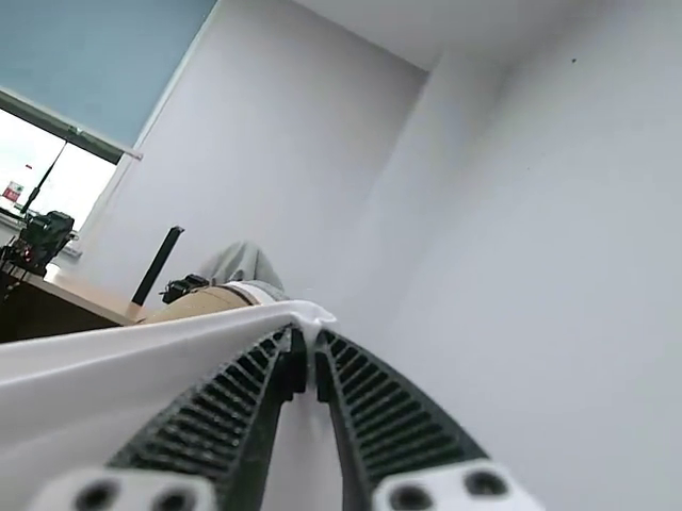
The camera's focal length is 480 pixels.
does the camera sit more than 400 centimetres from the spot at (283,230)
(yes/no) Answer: no
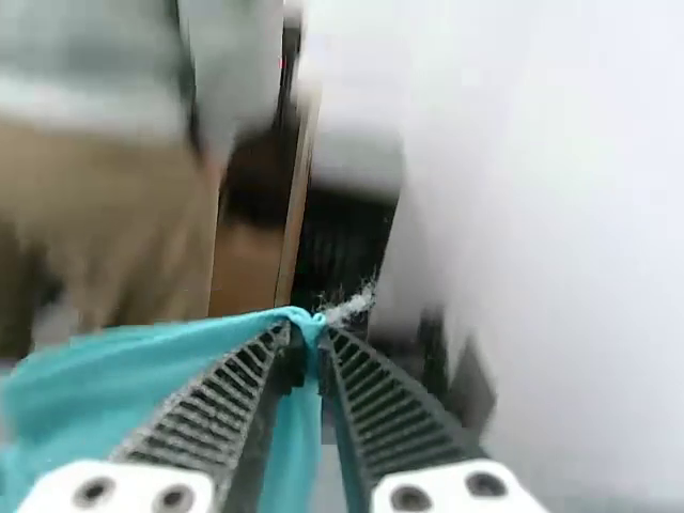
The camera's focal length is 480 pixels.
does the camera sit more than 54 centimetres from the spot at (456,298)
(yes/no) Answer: yes
